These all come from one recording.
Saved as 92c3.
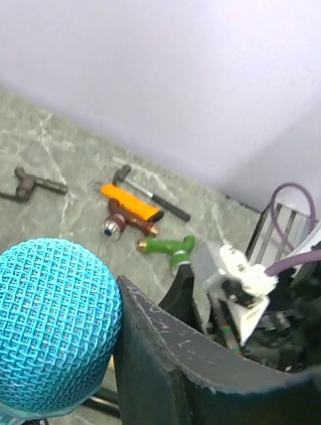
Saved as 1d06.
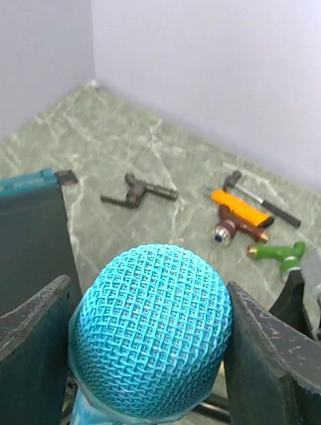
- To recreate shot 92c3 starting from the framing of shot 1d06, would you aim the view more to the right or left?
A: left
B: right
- B
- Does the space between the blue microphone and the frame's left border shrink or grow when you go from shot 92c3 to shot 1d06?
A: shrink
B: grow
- B
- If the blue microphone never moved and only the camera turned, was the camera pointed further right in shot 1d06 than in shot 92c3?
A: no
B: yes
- A
